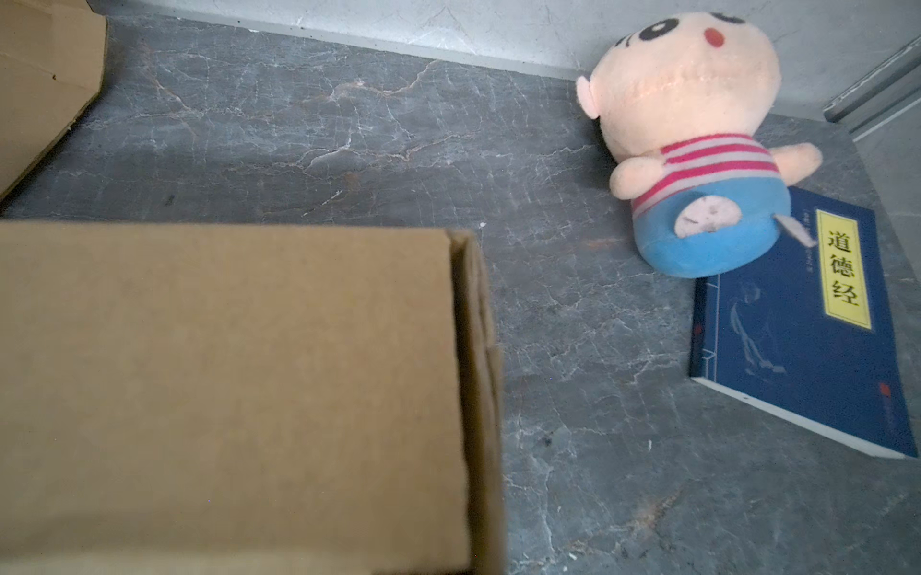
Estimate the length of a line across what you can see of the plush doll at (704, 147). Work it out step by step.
Real span ≈ 15.5 cm
Opposite edges: (650, 25), (754, 258)
Span in pixels = √((754 - 650)² + (258 - 25)²) = 255 px
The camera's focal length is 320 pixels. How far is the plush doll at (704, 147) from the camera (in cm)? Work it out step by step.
Depth = focal length × real span / span in pixels = 320 × 15.5 / 255 = 19.5 cm
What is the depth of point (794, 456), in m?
0.210
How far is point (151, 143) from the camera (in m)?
0.239
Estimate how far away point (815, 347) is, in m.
0.222
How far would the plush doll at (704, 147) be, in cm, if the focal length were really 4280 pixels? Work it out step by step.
Depth = focal length × real span / span in pixels = 4280 × 15.5 / 255 = 260.2 cm
